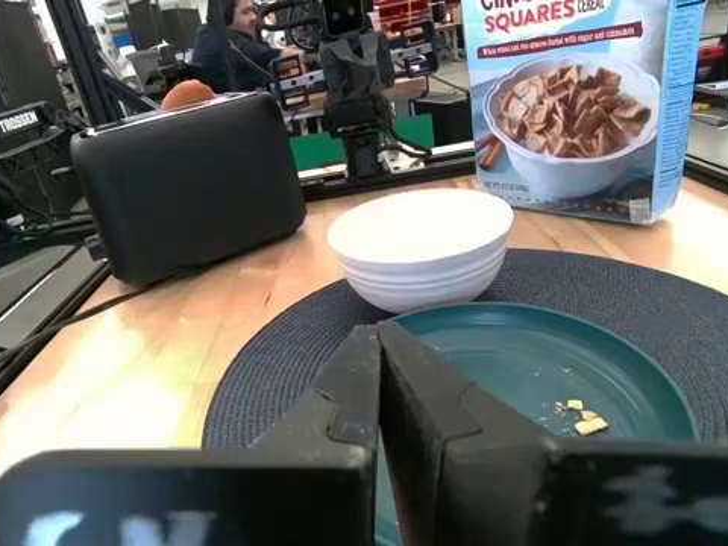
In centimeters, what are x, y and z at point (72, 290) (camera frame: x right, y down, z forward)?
(-36.6, 2.2, 58.8)

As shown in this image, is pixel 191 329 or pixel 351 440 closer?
pixel 351 440

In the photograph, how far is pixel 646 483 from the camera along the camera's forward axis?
0.118ft

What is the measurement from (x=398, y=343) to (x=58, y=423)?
37.8 centimetres

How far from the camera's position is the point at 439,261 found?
34.4cm

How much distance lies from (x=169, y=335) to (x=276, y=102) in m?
0.294

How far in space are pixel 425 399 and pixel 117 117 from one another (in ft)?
2.523

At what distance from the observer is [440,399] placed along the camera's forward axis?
72mm

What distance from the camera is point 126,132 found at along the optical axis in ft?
1.616

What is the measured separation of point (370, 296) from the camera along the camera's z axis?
1.336 feet

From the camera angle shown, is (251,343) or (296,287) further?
(296,287)

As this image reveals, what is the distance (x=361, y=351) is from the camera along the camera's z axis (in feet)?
0.295

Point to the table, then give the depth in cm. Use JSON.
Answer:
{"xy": [278, 285], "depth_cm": 51.7}

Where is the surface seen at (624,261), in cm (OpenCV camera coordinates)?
(22.5, -1.0, 44.7)

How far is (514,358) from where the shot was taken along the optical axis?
33.8 centimetres

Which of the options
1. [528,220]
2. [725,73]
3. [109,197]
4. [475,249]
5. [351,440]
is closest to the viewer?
[351,440]

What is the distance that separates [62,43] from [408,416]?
77.8 cm

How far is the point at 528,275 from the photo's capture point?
45.1 centimetres
